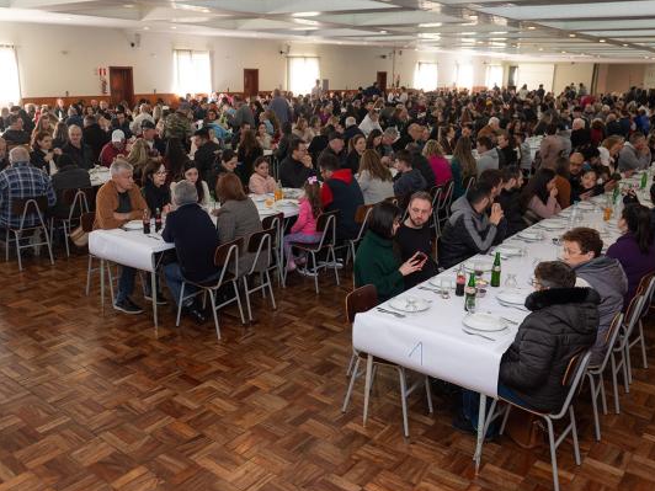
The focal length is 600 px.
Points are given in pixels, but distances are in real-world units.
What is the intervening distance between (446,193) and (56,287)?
4.56 m

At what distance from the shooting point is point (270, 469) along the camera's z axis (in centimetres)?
327

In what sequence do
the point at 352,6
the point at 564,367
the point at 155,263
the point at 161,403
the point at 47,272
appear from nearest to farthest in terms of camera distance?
the point at 564,367, the point at 161,403, the point at 155,263, the point at 47,272, the point at 352,6

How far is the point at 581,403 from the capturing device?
4.02 meters

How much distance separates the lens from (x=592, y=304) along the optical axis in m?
2.89

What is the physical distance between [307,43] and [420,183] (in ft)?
64.3

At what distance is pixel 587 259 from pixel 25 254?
19.5 feet

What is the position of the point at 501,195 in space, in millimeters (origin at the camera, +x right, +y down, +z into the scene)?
(1616, -469, 5618)

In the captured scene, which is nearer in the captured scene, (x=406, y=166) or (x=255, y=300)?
(x=255, y=300)

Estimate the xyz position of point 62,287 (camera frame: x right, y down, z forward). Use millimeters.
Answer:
(-2595, 409, 5865)

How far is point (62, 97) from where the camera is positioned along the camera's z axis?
55.8ft

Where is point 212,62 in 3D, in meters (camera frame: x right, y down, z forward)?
(-4.07, -6.48, 21.20)

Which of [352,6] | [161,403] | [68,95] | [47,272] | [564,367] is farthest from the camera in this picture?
[68,95]

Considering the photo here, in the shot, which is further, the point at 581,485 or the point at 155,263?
the point at 155,263

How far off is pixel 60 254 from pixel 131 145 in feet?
5.93

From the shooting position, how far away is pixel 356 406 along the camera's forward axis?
3881 millimetres

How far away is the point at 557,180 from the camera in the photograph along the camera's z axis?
644 centimetres

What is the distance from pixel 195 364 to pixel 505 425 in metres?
2.19

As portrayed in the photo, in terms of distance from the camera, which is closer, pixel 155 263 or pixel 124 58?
pixel 155 263

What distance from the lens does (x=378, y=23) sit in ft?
41.0

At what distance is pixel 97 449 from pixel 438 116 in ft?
41.5

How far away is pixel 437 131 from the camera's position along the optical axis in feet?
37.4

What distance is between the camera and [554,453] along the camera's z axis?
3.11 m
